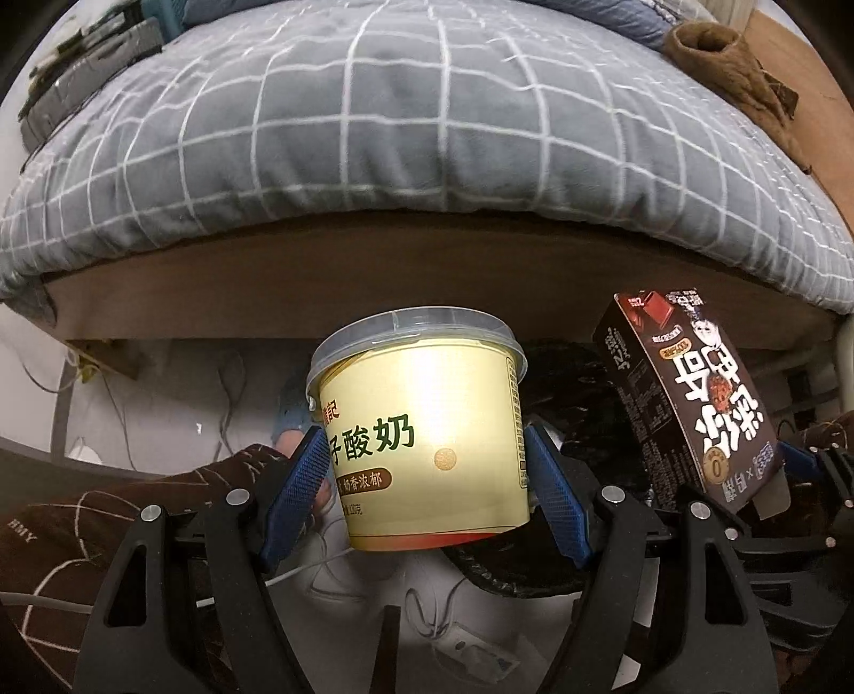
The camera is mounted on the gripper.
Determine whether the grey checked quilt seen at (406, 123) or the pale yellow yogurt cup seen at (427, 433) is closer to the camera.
the pale yellow yogurt cup
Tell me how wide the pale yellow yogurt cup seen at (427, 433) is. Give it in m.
roughly 0.063 m
